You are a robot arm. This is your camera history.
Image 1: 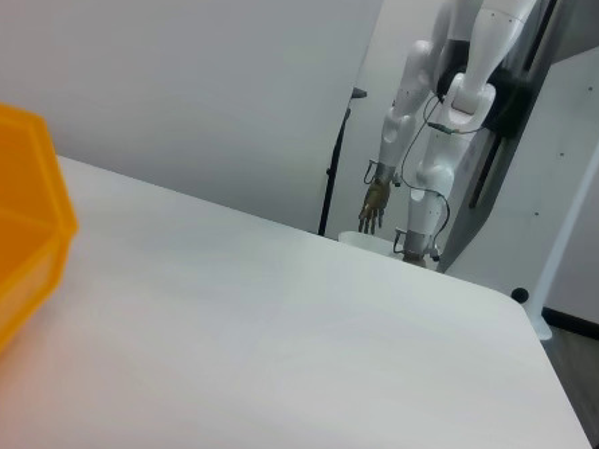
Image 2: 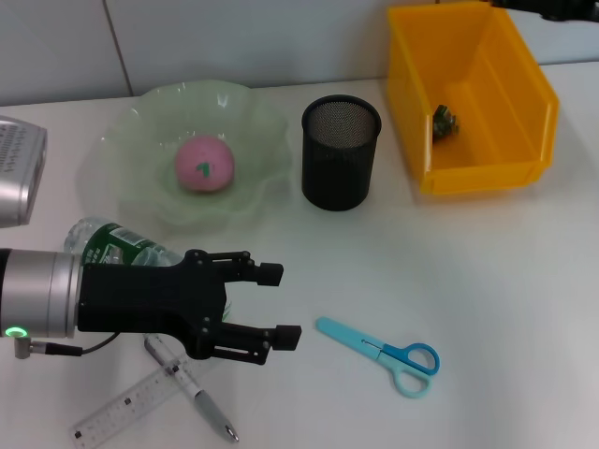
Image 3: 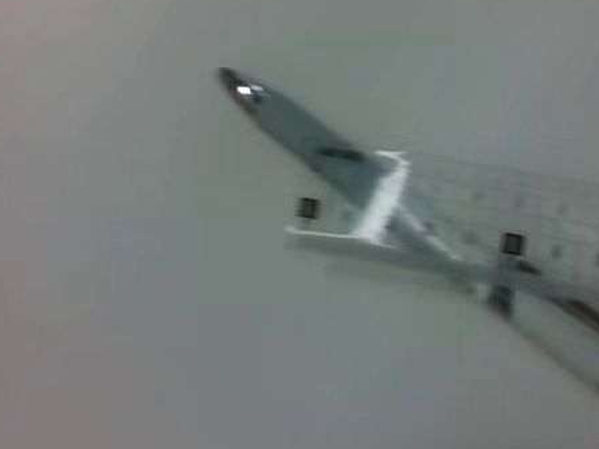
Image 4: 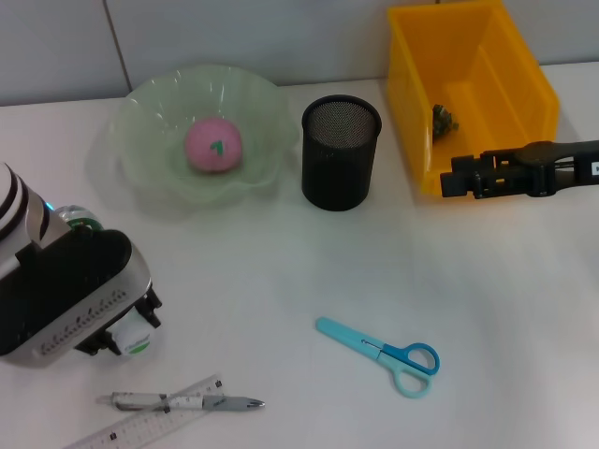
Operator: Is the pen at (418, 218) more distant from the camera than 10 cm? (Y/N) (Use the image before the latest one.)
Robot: Y
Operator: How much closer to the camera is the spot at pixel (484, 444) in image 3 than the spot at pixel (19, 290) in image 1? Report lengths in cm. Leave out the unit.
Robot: 20.8
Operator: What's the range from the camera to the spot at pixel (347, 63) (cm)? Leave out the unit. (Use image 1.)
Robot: 79.0
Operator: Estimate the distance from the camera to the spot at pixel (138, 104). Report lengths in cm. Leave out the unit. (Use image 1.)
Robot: 80.9
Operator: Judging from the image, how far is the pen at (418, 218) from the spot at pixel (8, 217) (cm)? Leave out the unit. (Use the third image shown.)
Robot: 11.6
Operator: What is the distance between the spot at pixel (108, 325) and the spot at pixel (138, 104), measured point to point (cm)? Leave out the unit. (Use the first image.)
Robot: 34.9
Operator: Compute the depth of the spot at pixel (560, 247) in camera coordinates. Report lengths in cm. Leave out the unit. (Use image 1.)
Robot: 200.4
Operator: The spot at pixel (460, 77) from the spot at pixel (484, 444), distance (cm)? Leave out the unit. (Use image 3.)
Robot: 9.3
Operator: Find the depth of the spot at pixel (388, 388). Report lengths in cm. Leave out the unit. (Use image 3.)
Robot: 21.4
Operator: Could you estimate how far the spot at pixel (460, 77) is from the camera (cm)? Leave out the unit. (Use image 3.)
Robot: 21.2
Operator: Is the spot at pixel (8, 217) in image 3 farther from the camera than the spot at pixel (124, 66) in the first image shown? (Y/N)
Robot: N
